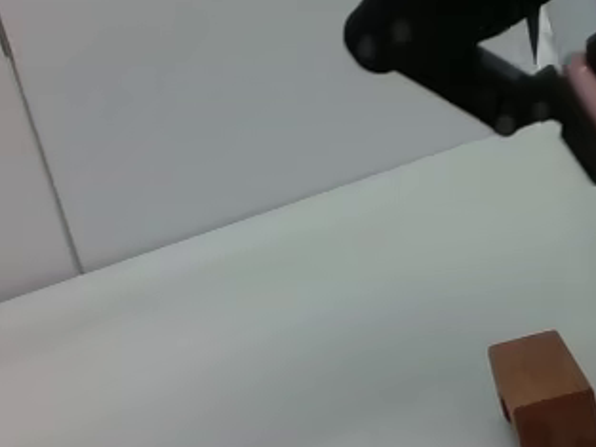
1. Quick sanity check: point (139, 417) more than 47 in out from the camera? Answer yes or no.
No
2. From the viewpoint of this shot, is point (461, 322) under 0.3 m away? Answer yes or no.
No
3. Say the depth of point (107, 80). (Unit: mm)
Roughly 905 mm.
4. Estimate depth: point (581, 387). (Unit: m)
Somewhere near 0.419 m.
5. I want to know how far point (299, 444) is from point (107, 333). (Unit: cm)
Straight line: 25.7 cm.
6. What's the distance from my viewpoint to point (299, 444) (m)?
Its depth is about 0.513 m.
